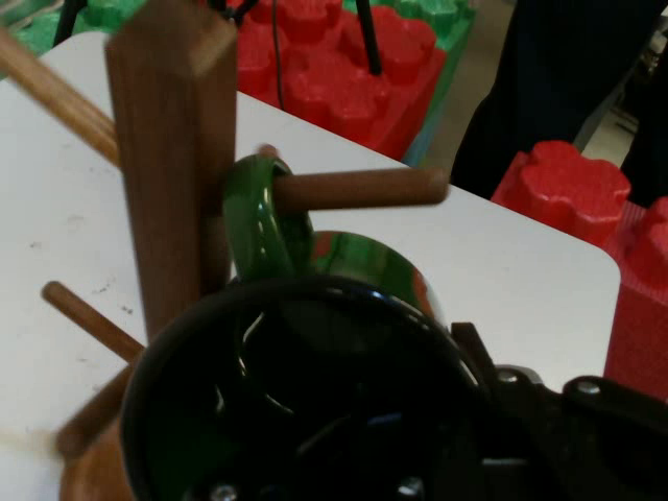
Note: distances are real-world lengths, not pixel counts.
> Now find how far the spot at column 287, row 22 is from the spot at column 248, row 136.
Estimated: 29.3 centimeters.
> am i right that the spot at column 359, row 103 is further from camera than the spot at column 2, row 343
yes
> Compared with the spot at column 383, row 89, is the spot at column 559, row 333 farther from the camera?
no
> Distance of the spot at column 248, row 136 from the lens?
Around 62.5 centimeters.
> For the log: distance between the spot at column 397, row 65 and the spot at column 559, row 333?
Straight line: 43.4 centimeters.
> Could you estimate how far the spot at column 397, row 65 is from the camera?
It's roughly 81.2 centimeters from the lens.
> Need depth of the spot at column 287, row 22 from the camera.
84.6 centimeters or so.
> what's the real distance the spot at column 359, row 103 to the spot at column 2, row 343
They're about 46.5 centimeters apart.
